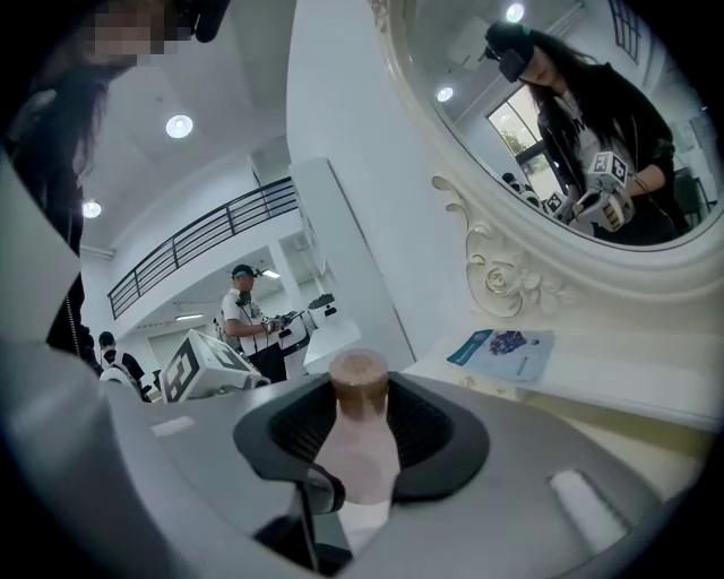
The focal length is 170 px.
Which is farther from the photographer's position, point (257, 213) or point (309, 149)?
point (257, 213)

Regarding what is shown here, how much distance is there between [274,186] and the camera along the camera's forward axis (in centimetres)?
306.4

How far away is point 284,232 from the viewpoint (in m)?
2.914

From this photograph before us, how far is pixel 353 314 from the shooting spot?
0.942 metres

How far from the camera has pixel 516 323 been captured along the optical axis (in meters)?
0.247

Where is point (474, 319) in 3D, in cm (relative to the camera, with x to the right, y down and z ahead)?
(25.8, 7.5, 35.1)

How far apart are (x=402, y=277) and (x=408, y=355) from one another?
21.15 inches

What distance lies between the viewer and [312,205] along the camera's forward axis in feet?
3.031

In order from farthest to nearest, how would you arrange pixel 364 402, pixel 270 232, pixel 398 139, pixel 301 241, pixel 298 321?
1. pixel 301 241
2. pixel 270 232
3. pixel 298 321
4. pixel 398 139
5. pixel 364 402

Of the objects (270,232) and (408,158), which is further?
(270,232)

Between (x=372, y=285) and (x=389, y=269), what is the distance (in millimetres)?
162

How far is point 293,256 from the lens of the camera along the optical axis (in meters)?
3.974

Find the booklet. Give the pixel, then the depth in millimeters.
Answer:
(507, 351), 206 millimeters

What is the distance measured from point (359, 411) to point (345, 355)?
35 mm

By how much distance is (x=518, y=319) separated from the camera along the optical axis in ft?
0.792

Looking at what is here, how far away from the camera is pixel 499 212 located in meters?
0.204

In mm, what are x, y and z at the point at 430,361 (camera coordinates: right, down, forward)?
(190, 210, 441)

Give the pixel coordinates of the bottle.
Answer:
(360, 452)
